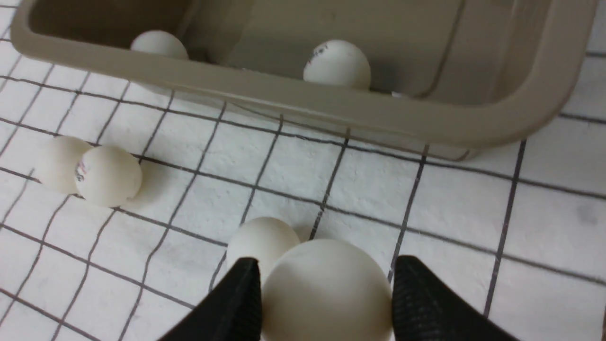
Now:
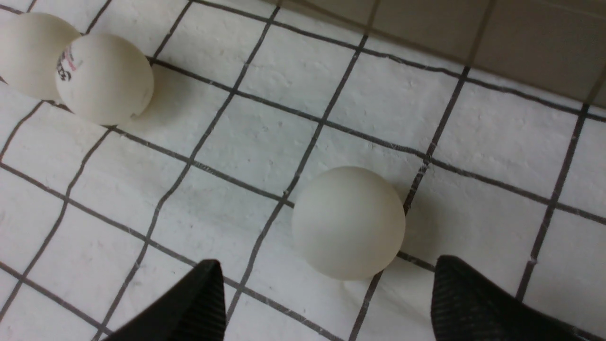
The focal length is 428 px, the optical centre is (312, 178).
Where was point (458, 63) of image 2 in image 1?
[340, 136]
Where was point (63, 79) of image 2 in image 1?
[79, 180]
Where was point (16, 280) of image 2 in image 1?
[57, 324]
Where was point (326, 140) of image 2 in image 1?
[258, 200]
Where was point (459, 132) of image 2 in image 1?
[343, 184]
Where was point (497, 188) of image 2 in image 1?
[368, 220]
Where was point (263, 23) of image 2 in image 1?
[214, 122]
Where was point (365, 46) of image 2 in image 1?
[282, 130]
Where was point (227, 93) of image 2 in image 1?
[192, 174]
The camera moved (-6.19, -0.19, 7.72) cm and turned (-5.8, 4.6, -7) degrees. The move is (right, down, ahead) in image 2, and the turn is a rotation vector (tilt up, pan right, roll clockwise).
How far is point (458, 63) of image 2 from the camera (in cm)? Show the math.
Match in image 1: (340, 136)
Lens distortion: small
Corrected for the turn = (340, 136) rotated by (5.8, -4.6, 7) degrees = (313, 94)
Disparity in x = 313 - 458 = -145 px
Pixels from centre = 313 - 312 = 1 px
Depth = (focal length * move right - pixels from centre * move ahead) / disparity = (428 * (-6.19) - 1 * 7.72) / (-145) = (-2649.32 - 7.72) / (-145) = -2657.04 / (-145) = 18.3 cm
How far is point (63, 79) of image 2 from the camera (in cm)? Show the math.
Match in image 1: (79, 180)
Lens distortion: small
Corrected for the turn = (79, 180) rotated by (5.8, -4.6, 7) degrees = (35, 103)
Disparity in x = 35 - 63 = -28 px
Pixels from centre = 35 - 312 = -277 px
Depth = (focal length * move right - pixels from centre * move ahead) / disparity = (428 * (-6.19) - (-277) * 7.72) / (-28) = (-2649.32 - (-2138.44)) / (-28) = -510.88 / (-28) = 18.2 cm
